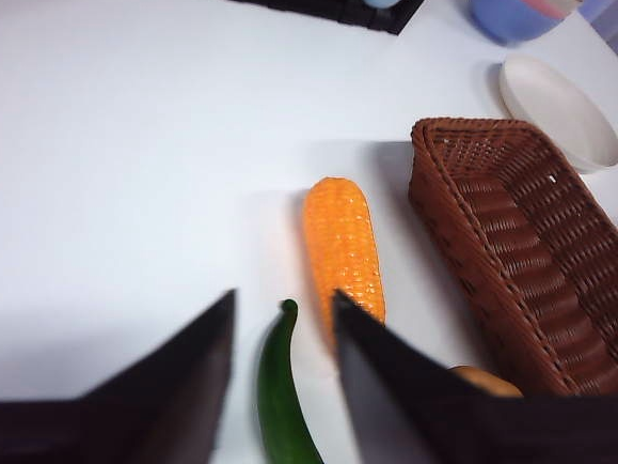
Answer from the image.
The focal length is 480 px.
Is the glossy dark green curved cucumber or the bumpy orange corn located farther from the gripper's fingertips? The bumpy orange corn.
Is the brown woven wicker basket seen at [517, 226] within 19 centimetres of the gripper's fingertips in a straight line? No.
